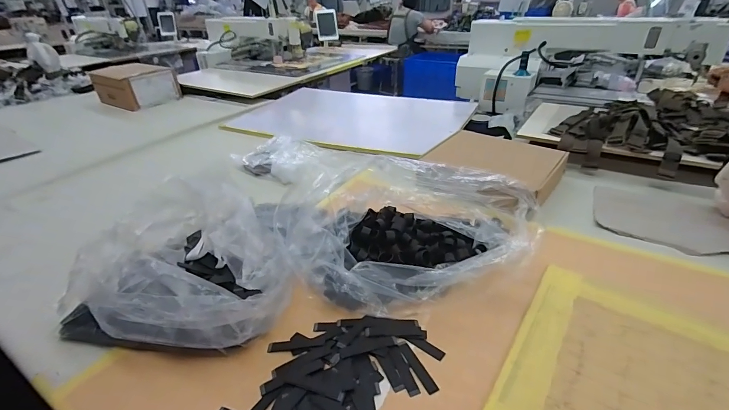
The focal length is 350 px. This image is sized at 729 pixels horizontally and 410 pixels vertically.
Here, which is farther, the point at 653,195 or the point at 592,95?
the point at 592,95

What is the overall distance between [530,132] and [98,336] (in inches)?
46.42

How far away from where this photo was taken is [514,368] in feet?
1.68

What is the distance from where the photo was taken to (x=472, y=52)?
5.518 feet

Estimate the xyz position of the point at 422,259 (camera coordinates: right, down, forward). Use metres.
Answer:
(0.104, 0.098, 0.635)

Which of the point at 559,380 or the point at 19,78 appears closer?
the point at 559,380

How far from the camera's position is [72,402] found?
472 mm

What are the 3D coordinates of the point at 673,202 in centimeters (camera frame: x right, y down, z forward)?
(77.3, -0.5, 88.2)

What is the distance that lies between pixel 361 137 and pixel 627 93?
1.73m

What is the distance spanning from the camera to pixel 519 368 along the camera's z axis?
0.51 meters

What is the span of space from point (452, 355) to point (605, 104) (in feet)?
3.83

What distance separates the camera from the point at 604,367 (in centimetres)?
51.1

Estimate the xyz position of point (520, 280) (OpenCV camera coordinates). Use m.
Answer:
(0.271, 0.131, 0.612)

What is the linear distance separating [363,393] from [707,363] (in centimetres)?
48.8

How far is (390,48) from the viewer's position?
96.32 inches

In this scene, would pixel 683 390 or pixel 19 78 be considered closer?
pixel 683 390

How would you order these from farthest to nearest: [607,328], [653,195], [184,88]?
1. [184,88]
2. [653,195]
3. [607,328]

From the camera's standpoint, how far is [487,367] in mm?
519

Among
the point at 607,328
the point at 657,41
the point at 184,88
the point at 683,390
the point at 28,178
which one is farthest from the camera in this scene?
the point at 184,88

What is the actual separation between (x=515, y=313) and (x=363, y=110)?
2.27m

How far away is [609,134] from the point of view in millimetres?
1028

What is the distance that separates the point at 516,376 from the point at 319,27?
2649 millimetres

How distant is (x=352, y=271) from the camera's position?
1.960 feet
